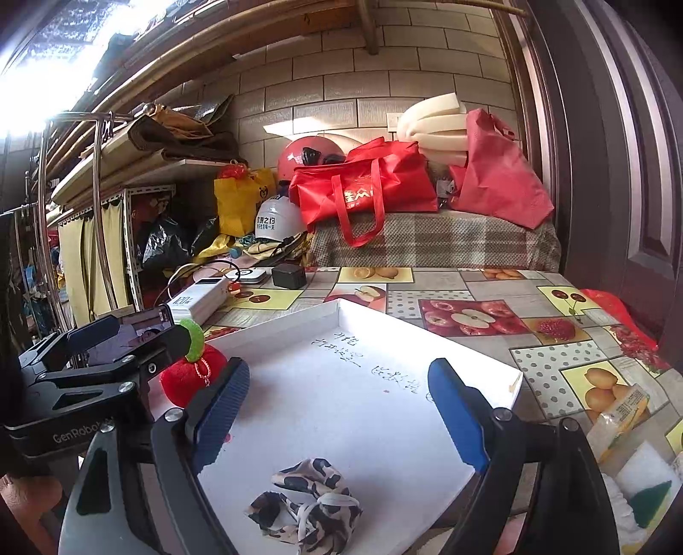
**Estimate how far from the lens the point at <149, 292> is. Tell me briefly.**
Roughly 92.0 centimetres.

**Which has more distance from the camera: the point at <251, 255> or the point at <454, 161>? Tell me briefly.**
The farther one is the point at <251, 255>.

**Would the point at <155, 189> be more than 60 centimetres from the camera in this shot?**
Yep

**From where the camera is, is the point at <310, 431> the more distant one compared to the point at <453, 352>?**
Nope

